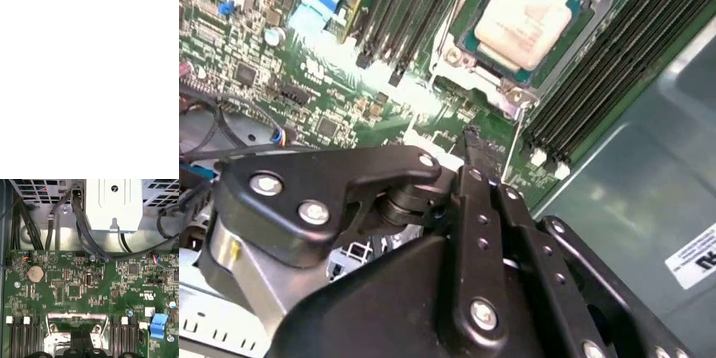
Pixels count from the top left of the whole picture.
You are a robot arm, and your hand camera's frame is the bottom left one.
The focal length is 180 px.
<question>how long the blue connector @ <158, 325> in real life
Tell me briefly.</question>
<answer>3 cm, roughly.</answer>
<question>The metal drive cage @ <112, 191> — depth? Tell me briefly.</question>
<answer>15 cm or so.</answer>
